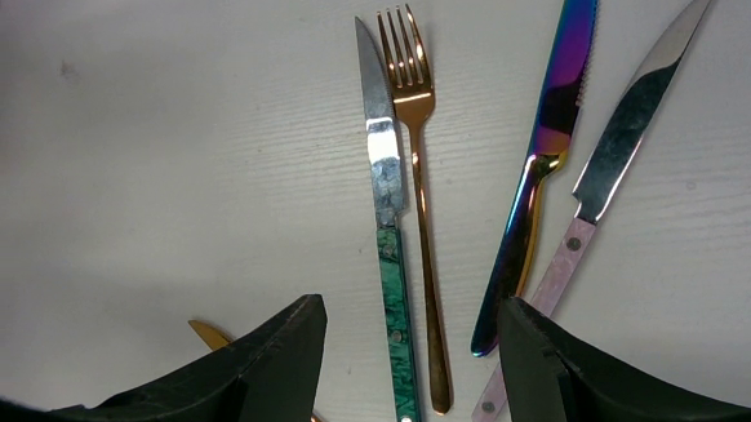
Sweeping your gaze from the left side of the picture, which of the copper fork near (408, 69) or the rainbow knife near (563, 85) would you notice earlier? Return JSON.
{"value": "the copper fork"}

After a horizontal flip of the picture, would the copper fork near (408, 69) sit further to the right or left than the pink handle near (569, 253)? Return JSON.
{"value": "right"}

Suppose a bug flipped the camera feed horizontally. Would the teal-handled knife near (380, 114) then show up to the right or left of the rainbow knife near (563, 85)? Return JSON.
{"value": "right"}

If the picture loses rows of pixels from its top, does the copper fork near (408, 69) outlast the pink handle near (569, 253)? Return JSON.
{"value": "no"}

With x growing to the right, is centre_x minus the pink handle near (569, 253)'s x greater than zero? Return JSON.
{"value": "no"}

